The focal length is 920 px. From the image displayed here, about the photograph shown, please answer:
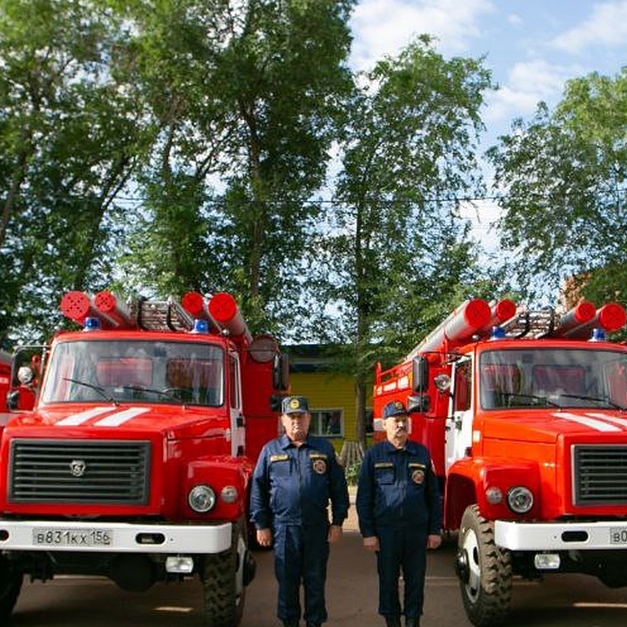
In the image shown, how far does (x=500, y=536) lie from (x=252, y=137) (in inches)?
831

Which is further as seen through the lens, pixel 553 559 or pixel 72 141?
pixel 72 141

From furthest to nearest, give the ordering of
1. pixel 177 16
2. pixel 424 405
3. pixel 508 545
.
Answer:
pixel 177 16
pixel 424 405
pixel 508 545

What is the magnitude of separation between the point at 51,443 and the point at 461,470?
3.27 meters

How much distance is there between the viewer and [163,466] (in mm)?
6529

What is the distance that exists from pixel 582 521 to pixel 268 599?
3.15 meters

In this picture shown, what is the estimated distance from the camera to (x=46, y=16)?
26347 mm

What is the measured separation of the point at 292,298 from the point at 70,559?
68.0ft

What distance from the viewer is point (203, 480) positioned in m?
6.56

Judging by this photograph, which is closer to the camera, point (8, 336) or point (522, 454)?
point (522, 454)

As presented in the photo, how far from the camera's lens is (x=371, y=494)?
655 centimetres

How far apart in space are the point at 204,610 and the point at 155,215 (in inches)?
735

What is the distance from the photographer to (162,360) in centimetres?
820

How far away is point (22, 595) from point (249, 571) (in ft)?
8.23

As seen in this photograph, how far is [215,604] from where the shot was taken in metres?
6.63

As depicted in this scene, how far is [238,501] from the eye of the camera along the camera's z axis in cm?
657

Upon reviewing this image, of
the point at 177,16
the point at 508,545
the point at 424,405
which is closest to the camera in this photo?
the point at 508,545

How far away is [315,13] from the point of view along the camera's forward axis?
81.0 ft

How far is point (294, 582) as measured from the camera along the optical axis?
20.6 ft

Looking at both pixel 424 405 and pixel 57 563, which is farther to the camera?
pixel 424 405

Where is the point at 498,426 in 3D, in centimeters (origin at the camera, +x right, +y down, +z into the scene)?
(155, 95, 760)

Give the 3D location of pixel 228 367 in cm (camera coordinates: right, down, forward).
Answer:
(-78, 50, 851)

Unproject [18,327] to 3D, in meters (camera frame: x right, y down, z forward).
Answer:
(-8.50, 0.42, 27.00)
